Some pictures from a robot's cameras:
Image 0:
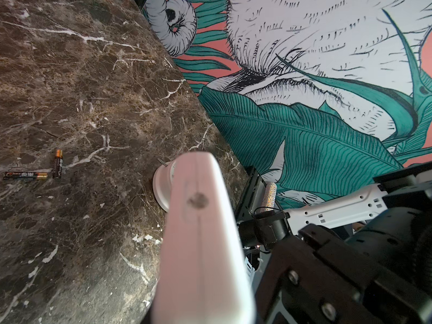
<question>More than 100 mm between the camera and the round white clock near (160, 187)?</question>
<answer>Yes.</answer>
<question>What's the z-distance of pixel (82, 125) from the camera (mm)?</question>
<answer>309 mm.</answer>
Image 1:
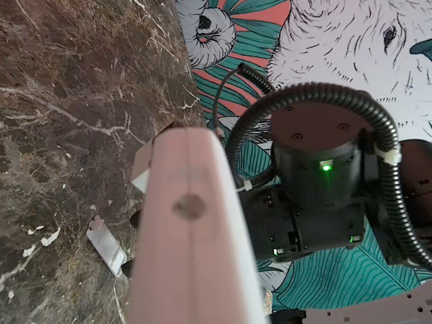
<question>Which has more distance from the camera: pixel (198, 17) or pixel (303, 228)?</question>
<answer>Pixel (198, 17).</answer>
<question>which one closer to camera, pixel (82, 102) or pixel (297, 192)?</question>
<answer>Pixel (297, 192).</answer>
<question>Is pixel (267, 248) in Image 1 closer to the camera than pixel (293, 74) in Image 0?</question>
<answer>Yes.</answer>
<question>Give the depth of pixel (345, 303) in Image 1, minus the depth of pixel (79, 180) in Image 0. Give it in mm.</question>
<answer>523 mm.</answer>
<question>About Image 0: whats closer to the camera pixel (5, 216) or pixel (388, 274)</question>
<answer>Pixel (388, 274).</answer>
